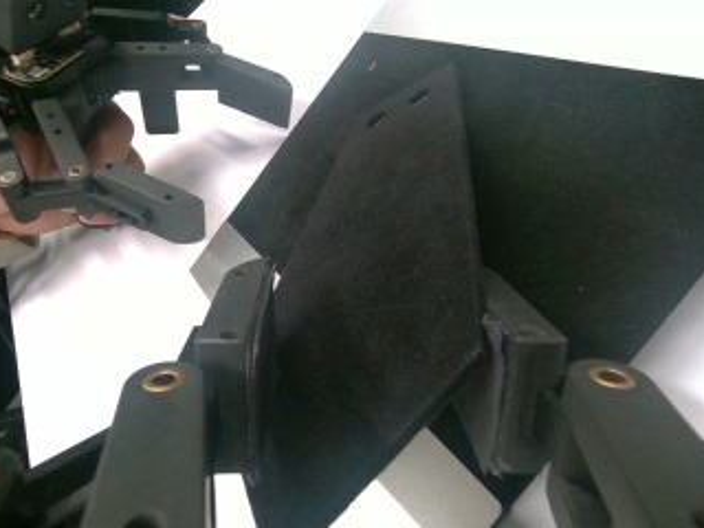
depth order the spot at pixel (238, 95) vs the spot at pixel (683, 201) - farther:
the spot at pixel (238, 95)
the spot at pixel (691, 25) z-depth:
16.3 cm
range the spot at pixel (238, 95) to the spot at pixel (16, 298):
19.7 cm
further back: the spot at pixel (20, 122) or the spot at pixel (229, 386):
the spot at pixel (20, 122)
